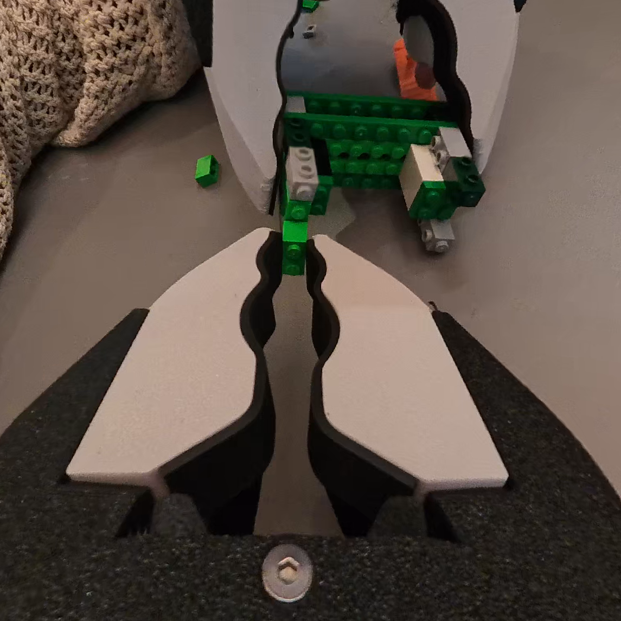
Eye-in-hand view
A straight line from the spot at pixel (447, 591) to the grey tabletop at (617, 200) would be 151mm long.
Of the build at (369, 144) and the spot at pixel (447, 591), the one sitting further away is the build at (369, 144).
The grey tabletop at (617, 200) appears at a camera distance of 152mm.
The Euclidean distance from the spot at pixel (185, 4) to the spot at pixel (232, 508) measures 167mm.
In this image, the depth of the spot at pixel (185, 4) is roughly 122mm.
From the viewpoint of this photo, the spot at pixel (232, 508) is 161mm away.
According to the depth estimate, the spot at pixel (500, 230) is 164mm from the camera.
